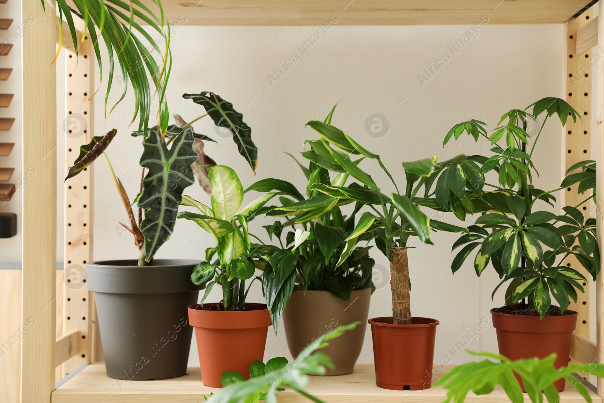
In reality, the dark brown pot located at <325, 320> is 0.14 meters wide.
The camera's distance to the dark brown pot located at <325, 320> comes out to 1.10 meters.
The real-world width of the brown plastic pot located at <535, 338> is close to 0.12 meters.
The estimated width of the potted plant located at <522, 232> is 0.22 meters.
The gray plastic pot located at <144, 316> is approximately 0.20 meters in width.
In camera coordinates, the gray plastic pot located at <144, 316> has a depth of 1.08 meters.
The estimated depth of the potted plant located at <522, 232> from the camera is 0.99 meters.
